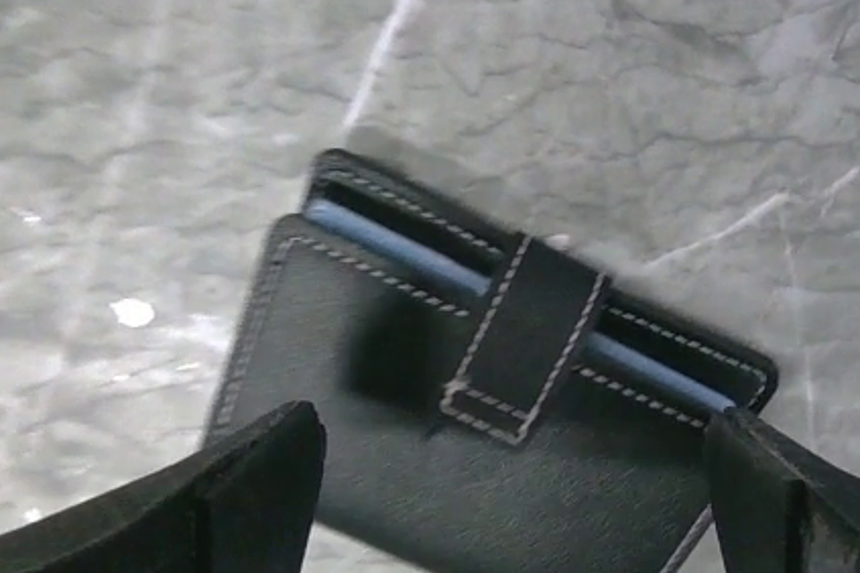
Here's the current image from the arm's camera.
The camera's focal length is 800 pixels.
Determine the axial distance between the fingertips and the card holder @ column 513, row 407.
About 0.7 in.

